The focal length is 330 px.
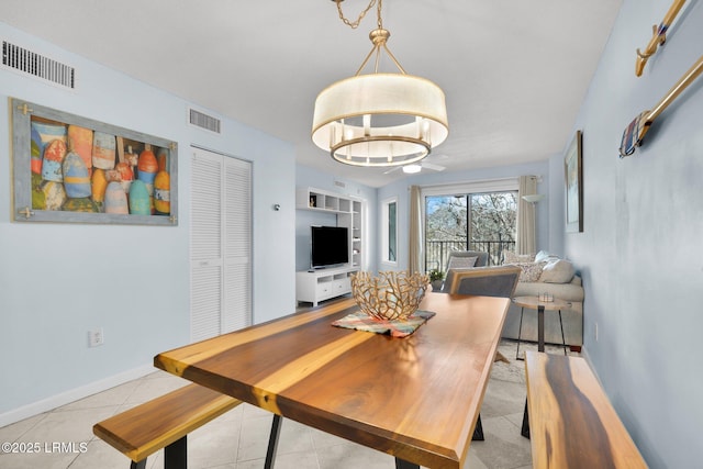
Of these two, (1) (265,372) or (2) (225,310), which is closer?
(1) (265,372)

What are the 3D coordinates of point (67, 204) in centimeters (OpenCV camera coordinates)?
(-192, -20, 225)

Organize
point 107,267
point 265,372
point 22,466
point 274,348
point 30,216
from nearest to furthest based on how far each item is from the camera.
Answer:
1. point 265,372
2. point 274,348
3. point 22,466
4. point 30,216
5. point 107,267

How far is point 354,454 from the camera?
68.2 inches

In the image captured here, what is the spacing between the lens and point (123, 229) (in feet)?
8.45

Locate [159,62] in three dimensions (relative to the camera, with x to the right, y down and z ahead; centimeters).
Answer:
(-139, -125, 242)

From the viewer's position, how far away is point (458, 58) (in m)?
2.38

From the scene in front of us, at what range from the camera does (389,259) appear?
7.91 meters

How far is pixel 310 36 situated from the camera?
2.13 meters

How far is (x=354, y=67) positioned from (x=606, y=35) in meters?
1.64

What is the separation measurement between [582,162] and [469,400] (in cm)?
310

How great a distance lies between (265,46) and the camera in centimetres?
223

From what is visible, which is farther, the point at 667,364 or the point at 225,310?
the point at 225,310

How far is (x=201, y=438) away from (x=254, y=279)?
6.60 ft

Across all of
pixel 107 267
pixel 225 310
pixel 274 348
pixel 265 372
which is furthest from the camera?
pixel 225 310

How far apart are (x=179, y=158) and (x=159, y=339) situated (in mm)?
1581

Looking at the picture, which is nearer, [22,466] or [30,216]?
[22,466]

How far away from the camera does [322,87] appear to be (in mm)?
2820

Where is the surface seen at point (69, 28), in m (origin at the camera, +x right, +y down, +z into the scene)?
(-1.73, -1.27, 2.05)

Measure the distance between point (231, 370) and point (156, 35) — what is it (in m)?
2.24

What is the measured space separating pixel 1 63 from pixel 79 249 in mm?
1193

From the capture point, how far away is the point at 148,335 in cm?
274

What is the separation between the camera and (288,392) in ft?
2.51
